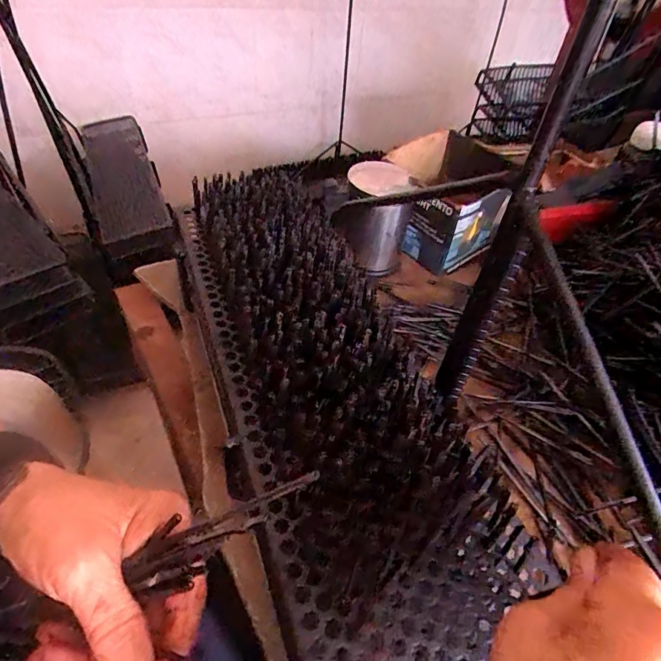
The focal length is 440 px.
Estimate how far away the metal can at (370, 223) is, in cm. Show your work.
Endpoints: (392, 163), (361, 267)
Physical span ≈ 13.1 cm
Span in pixels = √((392 - 361)² + (267 - 163)²) = 109 px
Depth = focal length × physical span / span in pixels = 440 × 13.1 / 109 = 52.9 cm
